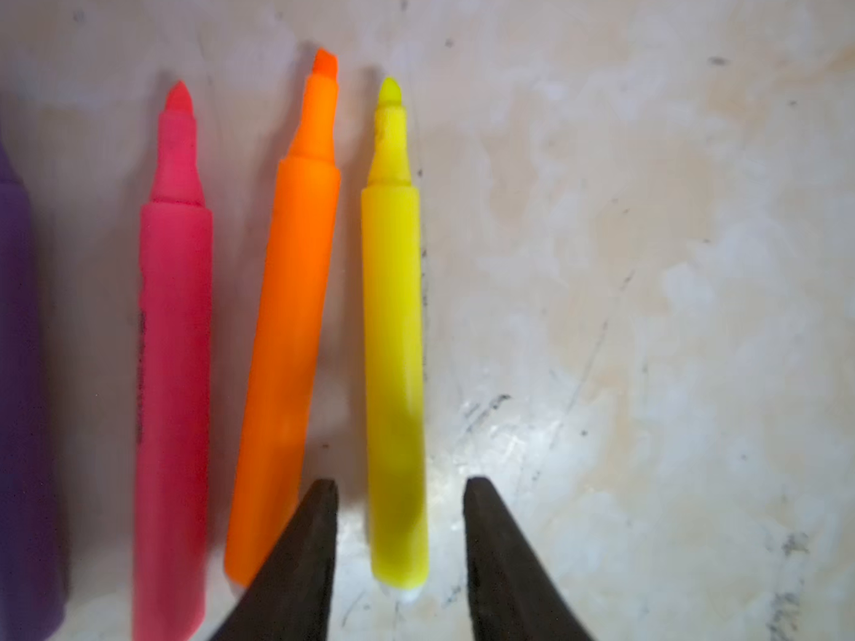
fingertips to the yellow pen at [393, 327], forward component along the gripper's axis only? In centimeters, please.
2.0 centimeters
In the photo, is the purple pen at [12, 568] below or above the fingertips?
below
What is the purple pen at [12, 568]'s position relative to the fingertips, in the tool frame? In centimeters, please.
left by 8.1 centimeters, down by 0.3 centimeters and back by 1.2 centimeters
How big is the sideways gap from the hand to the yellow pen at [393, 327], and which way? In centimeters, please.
left by 0.1 centimeters
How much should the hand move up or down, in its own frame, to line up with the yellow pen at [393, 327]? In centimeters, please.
up by 3.2 centimeters
